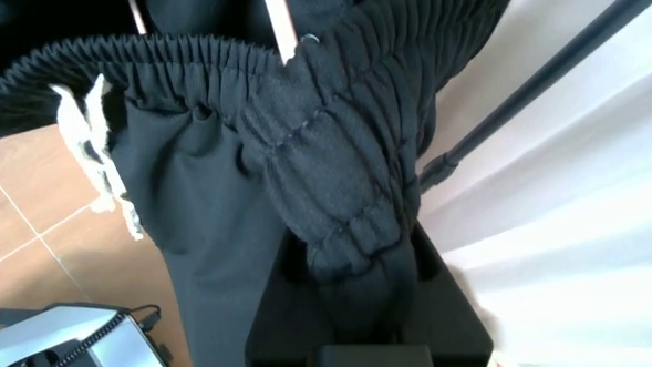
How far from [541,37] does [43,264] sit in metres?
1.336

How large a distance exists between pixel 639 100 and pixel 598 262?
36.0cm

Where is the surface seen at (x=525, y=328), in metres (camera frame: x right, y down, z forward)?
(0.603, 0.439, 1.084)

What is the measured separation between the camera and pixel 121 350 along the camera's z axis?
0.767 meters

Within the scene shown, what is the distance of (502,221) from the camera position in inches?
34.54

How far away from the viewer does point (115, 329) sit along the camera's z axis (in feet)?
2.547

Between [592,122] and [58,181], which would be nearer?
[592,122]

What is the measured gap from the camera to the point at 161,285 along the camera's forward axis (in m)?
1.091

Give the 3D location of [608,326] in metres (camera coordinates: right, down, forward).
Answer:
(0.665, 0.336, 0.845)

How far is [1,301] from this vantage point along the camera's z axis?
950 millimetres

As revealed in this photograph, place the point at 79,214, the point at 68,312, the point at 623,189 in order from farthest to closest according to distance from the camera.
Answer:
the point at 79,214, the point at 68,312, the point at 623,189

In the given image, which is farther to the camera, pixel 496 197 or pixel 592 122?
pixel 496 197

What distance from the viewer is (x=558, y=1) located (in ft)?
1.733

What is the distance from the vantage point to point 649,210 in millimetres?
618

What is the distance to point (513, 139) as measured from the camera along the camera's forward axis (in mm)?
780

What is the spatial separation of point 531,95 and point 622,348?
0.861 meters

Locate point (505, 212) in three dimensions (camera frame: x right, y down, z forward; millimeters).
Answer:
(429, 69, 861)

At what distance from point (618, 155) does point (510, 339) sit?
0.814m

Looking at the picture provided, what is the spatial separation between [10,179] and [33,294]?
38.2 centimetres

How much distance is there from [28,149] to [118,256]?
1.586 feet

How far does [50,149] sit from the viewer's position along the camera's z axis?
1164mm

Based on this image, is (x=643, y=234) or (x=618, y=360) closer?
(x=643, y=234)

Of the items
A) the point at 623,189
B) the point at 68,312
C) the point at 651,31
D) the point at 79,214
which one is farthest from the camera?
the point at 79,214
